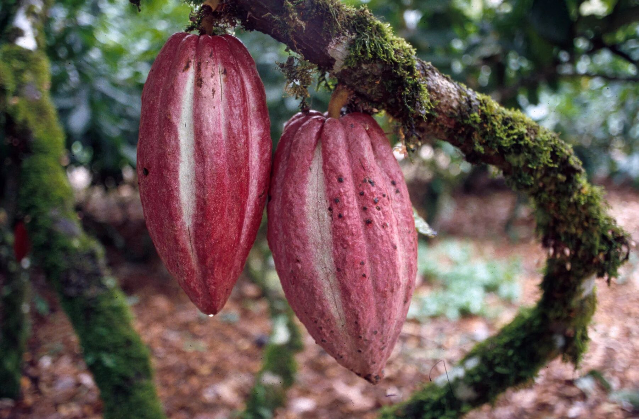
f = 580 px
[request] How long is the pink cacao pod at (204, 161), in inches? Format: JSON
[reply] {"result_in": 7.3}
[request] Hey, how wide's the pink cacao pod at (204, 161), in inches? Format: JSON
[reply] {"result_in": 3.5}
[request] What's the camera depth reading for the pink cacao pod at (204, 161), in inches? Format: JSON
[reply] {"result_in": 14.9}
